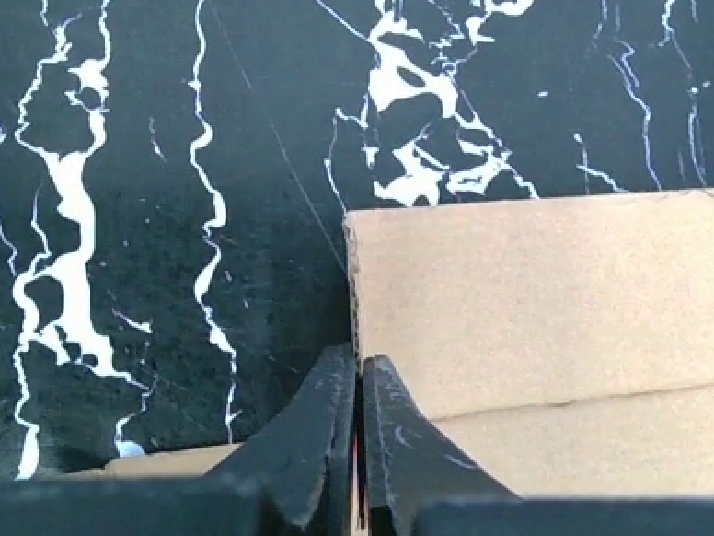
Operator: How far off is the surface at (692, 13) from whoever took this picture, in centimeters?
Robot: Around 24.3 centimeters
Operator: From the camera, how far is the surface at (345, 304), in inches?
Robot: Around 8.0 inches
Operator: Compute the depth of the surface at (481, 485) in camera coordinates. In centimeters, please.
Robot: Around 8.4 centimeters
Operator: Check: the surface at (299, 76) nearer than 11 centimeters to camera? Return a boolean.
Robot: False
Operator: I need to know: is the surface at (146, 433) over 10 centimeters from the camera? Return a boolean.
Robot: True
